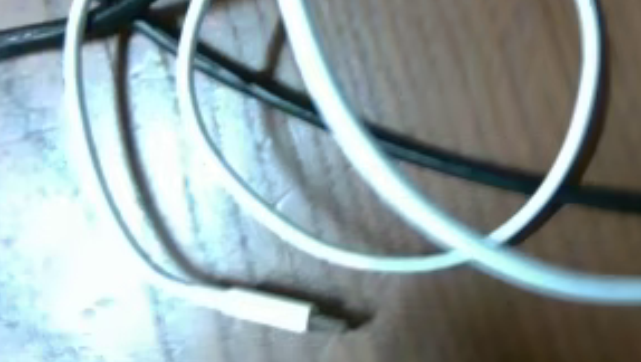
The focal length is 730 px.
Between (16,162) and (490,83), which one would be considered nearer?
(490,83)

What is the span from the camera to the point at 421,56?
5.80 inches

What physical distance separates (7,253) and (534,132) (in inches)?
4.55

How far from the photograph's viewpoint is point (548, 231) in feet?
0.463

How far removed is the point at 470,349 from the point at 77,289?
85 mm

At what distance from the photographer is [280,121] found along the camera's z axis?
6.11 inches

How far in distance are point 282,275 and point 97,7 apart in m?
0.069

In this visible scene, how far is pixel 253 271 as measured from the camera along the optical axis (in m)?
0.157

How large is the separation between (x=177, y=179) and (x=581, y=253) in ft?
0.281

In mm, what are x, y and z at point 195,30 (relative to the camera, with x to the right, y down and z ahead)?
(-24, -31, 154)

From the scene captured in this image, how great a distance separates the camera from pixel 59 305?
0.169m

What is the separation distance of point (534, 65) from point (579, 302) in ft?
0.160

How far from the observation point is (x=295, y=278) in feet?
0.509

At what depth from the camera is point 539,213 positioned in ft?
0.462

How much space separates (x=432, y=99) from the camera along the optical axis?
14.7 cm

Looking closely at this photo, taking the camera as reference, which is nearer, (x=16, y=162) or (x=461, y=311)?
(x=461, y=311)

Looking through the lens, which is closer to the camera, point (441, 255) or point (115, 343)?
point (441, 255)

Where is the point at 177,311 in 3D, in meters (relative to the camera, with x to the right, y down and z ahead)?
(-0.029, 0.028, 0.162)

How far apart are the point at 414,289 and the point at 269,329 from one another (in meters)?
0.032

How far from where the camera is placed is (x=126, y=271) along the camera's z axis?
0.541 feet

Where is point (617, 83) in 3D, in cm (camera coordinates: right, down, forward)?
(5.9, -2.0, 13.7)
